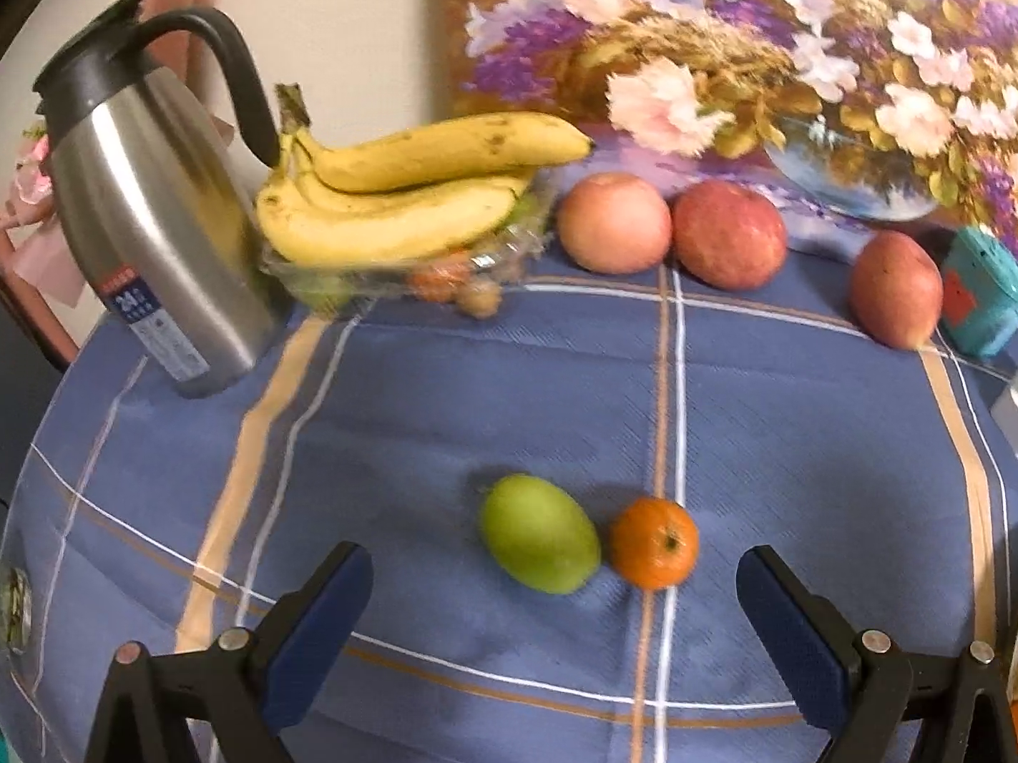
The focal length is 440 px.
Which word wrongly describes where the small orange near [652, 544] is relative to the flower painting near [855, 115], right or left? Answer: right
If the flower painting near [855, 115] slid into the small orange near [652, 544], which way would the small orange near [652, 544] get knocked from the camera's view, left or right? Answer: left
Measuring distance in pixels from the image's bottom edge, which of the flower painting near [855, 115] or the small orange near [652, 544] is farther? Answer: the flower painting
